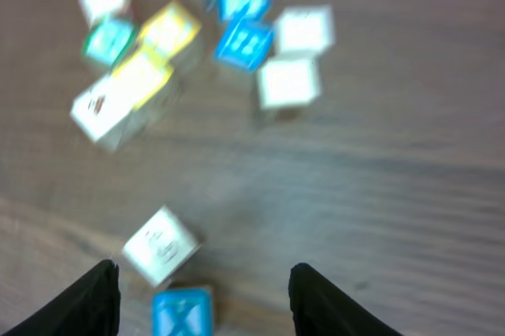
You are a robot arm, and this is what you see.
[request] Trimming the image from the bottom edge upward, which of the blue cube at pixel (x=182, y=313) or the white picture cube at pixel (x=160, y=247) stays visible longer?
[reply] the white picture cube
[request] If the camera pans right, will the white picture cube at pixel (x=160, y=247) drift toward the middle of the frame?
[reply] no
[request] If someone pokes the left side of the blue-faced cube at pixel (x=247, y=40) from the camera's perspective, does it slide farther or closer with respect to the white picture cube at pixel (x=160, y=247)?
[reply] farther
